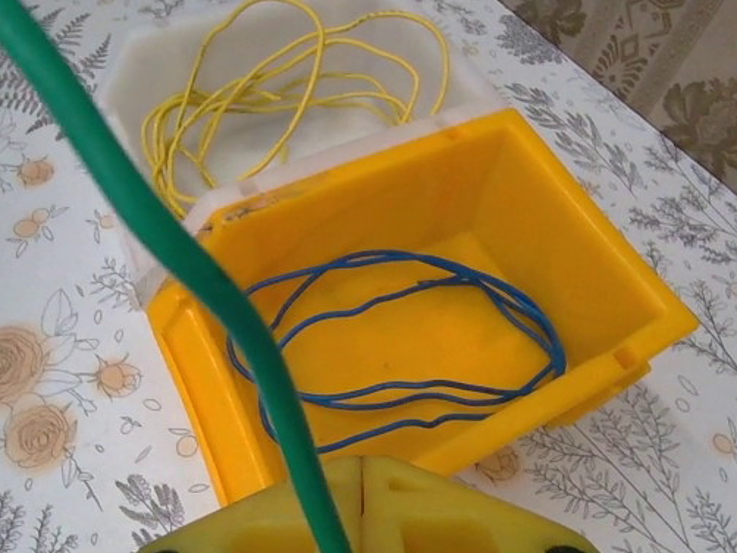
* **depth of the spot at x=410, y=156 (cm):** 23.6
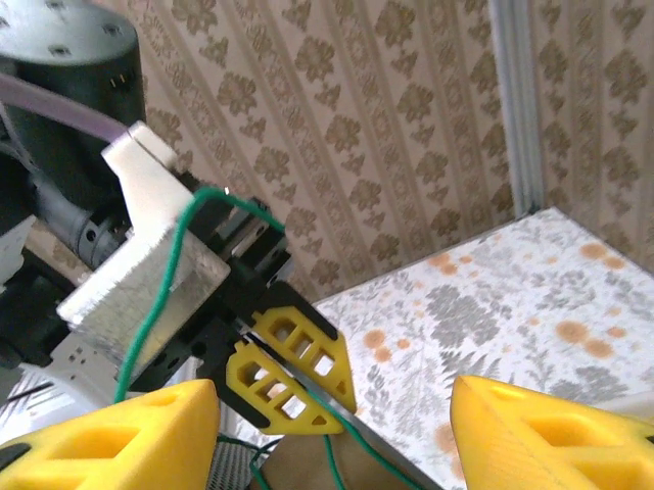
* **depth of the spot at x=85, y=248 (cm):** 19.8
